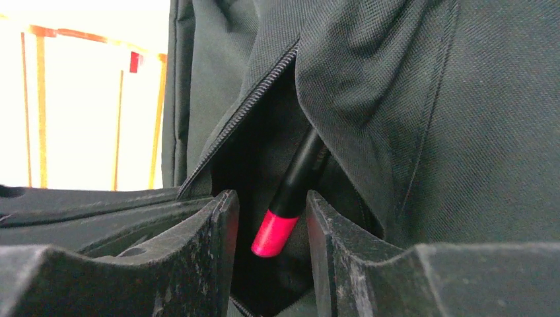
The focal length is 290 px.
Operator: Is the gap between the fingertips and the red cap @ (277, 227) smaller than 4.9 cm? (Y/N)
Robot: Y
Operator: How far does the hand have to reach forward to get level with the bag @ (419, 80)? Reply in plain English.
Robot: 3.4 cm or so.
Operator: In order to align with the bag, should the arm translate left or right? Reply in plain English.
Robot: Right!
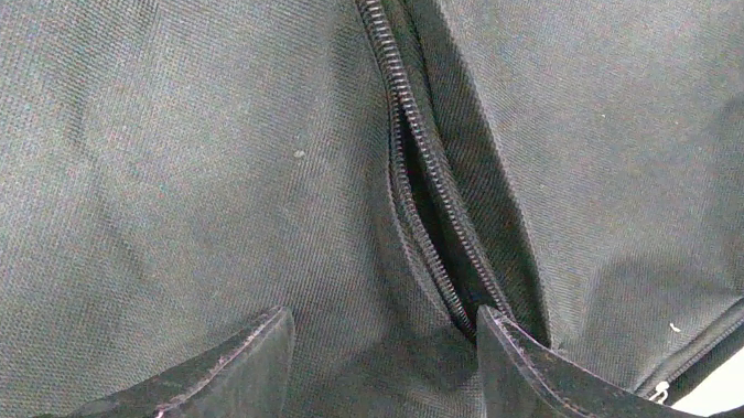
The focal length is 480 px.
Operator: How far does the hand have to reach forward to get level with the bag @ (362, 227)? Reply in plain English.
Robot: 1.9 cm or so.
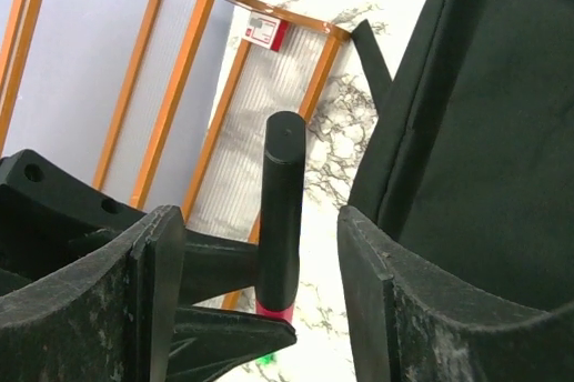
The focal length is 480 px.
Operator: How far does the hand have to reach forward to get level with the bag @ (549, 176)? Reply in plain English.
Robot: 8.6 cm or so.
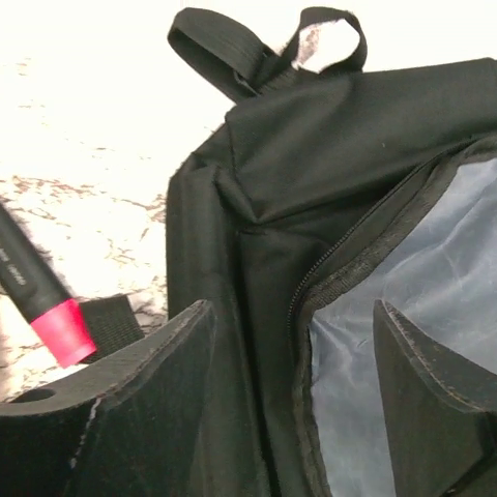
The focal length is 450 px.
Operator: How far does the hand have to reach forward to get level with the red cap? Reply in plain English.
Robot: 4.7 cm or so.
